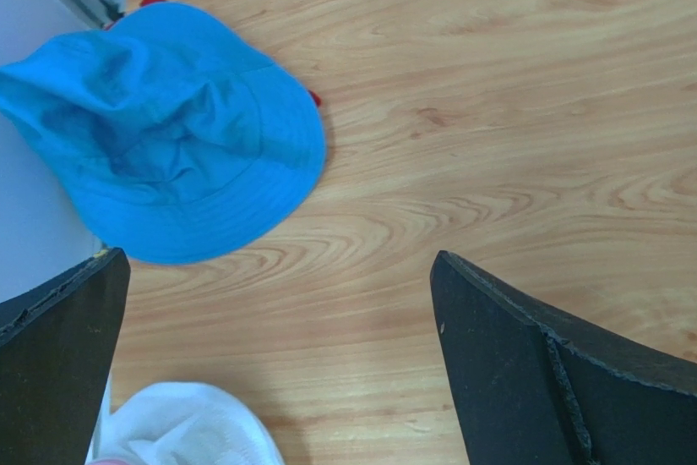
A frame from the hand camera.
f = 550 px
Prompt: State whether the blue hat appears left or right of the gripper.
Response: Left.

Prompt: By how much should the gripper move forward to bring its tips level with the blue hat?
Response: 215 mm.

